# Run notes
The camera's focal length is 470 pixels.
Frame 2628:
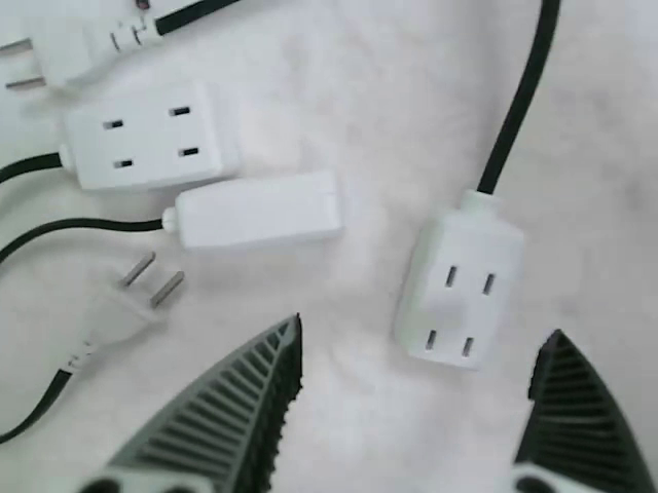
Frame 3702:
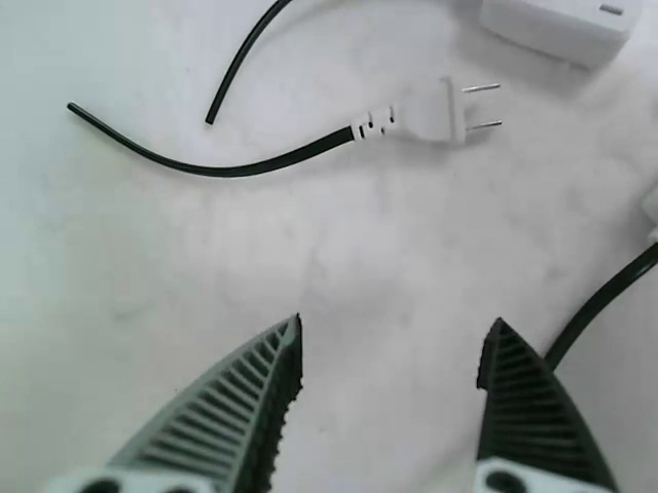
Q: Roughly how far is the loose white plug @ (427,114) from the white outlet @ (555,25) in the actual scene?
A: Approximately 47 mm.
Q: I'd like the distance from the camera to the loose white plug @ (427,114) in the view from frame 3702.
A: Approximately 146 mm.
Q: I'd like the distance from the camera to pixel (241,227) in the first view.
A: Approximately 126 mm.
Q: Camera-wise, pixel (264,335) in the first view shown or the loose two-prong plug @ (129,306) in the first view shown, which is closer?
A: Pixel (264,335) in the first view shown.
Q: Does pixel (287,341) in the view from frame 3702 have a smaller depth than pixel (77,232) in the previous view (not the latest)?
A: Yes.
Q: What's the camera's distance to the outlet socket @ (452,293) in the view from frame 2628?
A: Approximately 149 mm.
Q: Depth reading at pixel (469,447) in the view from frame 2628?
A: Approximately 168 mm.
